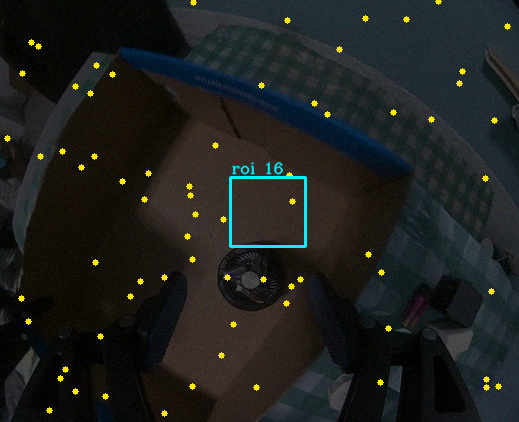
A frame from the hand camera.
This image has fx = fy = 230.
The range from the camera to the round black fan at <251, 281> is 0.18 meters.
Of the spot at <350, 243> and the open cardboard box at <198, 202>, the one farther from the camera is the open cardboard box at <198, 202>.
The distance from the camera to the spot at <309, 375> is 0.20 meters.
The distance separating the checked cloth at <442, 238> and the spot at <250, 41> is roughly 0.74 meters.
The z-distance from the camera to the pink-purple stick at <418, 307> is 0.19 meters.
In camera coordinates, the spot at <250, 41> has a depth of 0.59 meters.
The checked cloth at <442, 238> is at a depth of 0.20 meters.
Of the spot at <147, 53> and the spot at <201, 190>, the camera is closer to the spot at <147, 53>.
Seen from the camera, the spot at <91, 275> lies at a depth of 0.22 meters.
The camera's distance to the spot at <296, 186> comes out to 0.22 meters.
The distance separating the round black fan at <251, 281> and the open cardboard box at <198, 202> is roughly 0.10 meters.
